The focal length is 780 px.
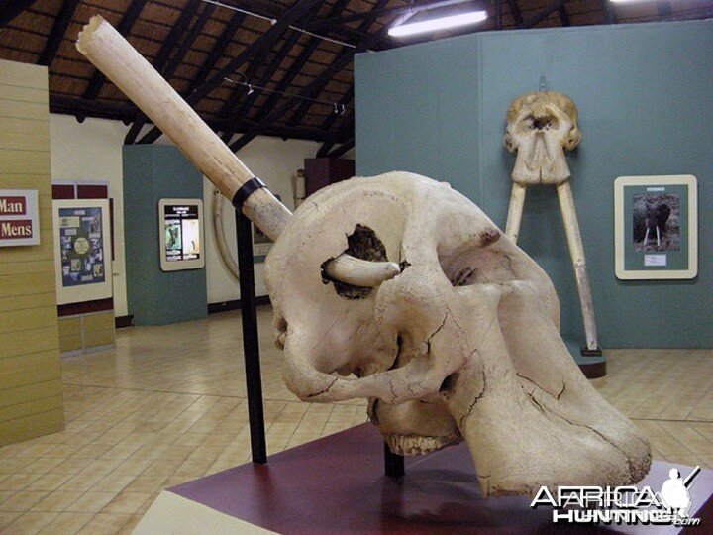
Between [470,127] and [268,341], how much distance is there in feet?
12.0

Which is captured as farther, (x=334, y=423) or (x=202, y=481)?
(x=334, y=423)

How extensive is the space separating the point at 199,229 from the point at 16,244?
23.4 feet

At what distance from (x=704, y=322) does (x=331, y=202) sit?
703cm

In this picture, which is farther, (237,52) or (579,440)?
(237,52)

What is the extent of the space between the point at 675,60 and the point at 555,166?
192cm

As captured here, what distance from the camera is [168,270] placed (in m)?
11.6

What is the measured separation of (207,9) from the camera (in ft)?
34.6

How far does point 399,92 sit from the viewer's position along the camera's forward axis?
8.34m

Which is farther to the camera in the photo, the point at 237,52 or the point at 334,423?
the point at 237,52

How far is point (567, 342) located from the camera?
7.57m

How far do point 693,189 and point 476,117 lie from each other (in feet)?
7.47

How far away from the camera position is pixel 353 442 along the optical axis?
8.16ft

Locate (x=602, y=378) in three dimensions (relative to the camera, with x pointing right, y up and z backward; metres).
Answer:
(2.13, -0.96, -6.76)

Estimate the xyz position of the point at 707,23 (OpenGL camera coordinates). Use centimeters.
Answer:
(348, 242, -773)

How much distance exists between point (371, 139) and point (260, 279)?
6.02 metres

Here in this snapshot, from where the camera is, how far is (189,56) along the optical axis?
37.3 feet

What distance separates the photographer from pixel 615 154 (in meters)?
7.91

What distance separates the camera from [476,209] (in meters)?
1.90

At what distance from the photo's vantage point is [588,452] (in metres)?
1.65

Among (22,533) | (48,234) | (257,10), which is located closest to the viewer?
(22,533)

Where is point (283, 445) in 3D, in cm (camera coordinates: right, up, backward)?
(-47, -116, -508)

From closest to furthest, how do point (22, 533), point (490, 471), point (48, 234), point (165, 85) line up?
point (490, 471)
point (165, 85)
point (22, 533)
point (48, 234)
